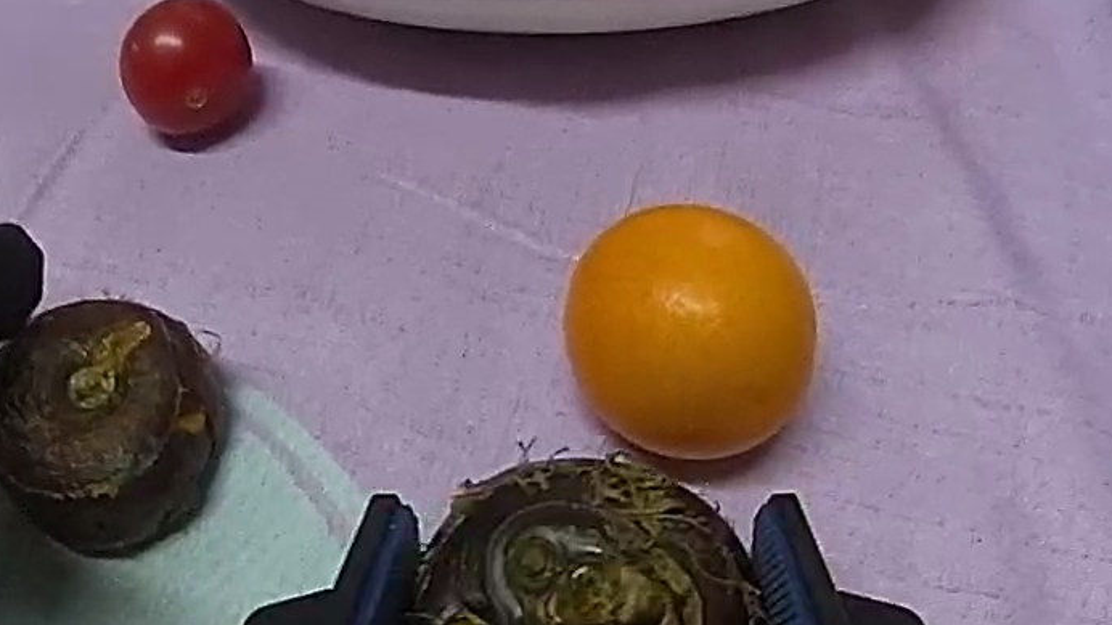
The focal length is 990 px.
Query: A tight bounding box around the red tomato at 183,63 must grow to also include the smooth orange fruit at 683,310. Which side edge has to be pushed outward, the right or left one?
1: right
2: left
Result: 1
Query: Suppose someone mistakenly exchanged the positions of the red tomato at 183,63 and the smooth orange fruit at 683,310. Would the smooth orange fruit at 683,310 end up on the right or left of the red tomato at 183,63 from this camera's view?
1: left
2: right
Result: 1
